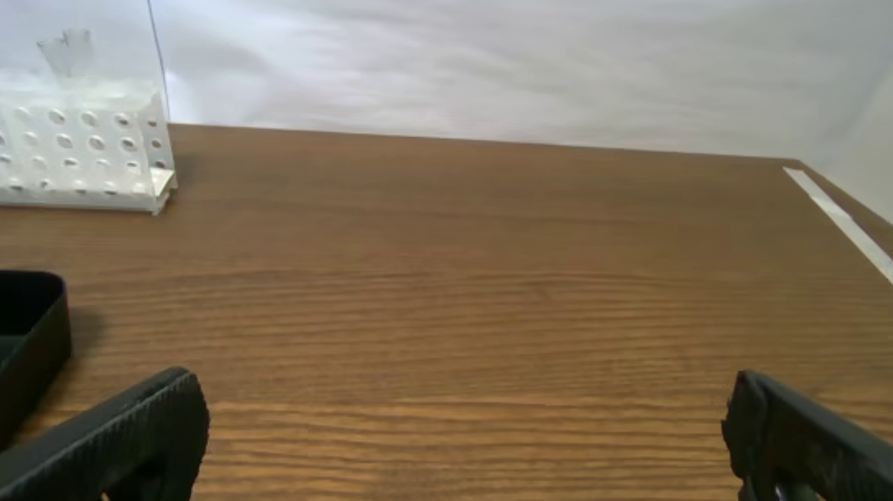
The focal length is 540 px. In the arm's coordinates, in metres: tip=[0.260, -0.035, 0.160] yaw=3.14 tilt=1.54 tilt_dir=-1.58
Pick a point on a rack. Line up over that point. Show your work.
Rack: at (51, 145)
Where the gripper would land: below the image
Error right in the image ≈ -0.298 m
Error up in the image ≈ 0.297 m
Image right, in the arm's axes = (cos(yaw), sin(yaw)) = (cos(3.14), sin(3.14)) = (-1.000, 0.002)
Image up, in the arm's axes = (-sin(yaw), cos(yaw)) = (-0.002, -1.000)
Move = error right × image right + error up × image up = -0.298 × (-1.000, 0.002) + 0.297 × (-0.002, -1.000) = (0.297, -0.298) m
Goal = tip + move = (0.260, -0.035) + (0.297, -0.298) = (0.557, -0.333) m
Length of the move = √(0.297² + (-0.298)²) = 0.421 m
Lined up before the move (within 0.02 m)? 0.421 ≥ 0.02, so no
